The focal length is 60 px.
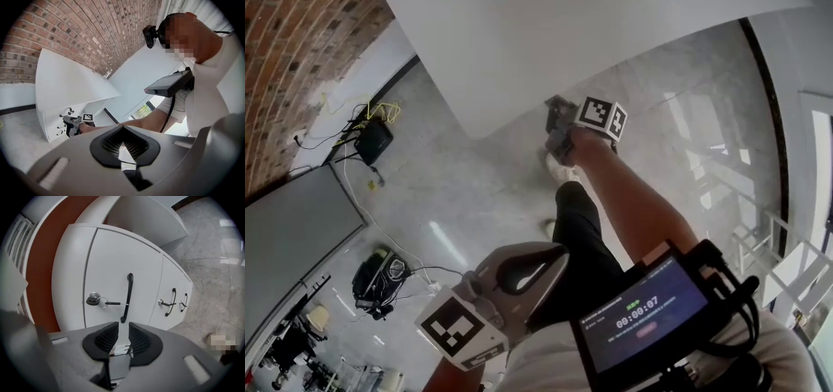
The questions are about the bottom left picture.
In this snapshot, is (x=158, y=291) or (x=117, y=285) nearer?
(x=117, y=285)

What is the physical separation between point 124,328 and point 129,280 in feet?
0.421

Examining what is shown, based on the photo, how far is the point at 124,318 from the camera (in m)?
0.131

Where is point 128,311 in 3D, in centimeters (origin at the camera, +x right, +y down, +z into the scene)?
(1.5, 4.4, 13.8)

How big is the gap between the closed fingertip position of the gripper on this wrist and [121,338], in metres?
0.100

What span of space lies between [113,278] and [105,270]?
2.3 centimetres

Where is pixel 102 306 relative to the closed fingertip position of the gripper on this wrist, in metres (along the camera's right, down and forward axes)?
(-0.037, -0.026, 0.009)

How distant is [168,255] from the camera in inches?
5.57

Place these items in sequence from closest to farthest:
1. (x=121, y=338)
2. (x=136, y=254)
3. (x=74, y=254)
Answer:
(x=74, y=254) → (x=136, y=254) → (x=121, y=338)

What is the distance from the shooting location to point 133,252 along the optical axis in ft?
0.362

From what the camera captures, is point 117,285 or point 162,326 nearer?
point 117,285

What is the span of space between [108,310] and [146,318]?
0.120 m

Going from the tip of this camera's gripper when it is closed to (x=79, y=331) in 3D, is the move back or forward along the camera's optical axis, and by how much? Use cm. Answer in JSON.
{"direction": "back", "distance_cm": 5.0}

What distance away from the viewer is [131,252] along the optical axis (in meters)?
0.109

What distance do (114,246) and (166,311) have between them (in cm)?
26.9

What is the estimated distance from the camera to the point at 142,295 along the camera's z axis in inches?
5.49

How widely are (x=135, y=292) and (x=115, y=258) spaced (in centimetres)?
8.6

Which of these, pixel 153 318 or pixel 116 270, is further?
pixel 153 318

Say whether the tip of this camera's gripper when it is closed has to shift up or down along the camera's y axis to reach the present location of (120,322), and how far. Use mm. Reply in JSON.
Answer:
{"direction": "down", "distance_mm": 21}

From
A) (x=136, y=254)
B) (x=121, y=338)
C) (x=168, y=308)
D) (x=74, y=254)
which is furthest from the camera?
(x=168, y=308)

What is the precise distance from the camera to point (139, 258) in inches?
4.63

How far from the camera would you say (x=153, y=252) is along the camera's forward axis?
12.3 centimetres

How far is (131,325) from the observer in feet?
0.299

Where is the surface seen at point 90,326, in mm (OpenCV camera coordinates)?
(-78, 78, 116)

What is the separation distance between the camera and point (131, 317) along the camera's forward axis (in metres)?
0.144

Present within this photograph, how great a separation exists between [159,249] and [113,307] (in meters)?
0.205

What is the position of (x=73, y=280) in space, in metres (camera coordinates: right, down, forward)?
(-0.093, -0.024, 0.088)
